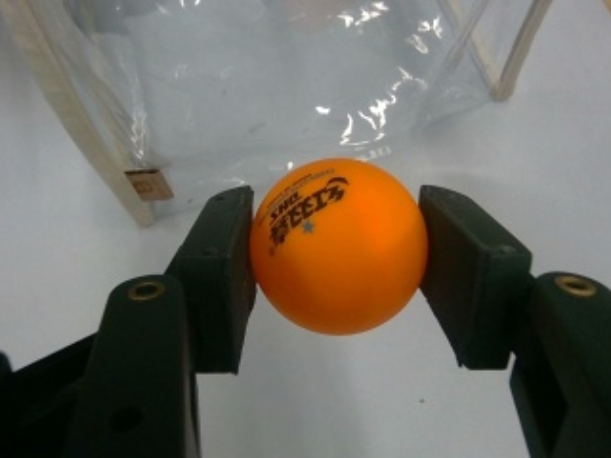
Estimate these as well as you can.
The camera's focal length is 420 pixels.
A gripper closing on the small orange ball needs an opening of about 4.0 cm.
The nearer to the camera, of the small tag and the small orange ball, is the small orange ball.
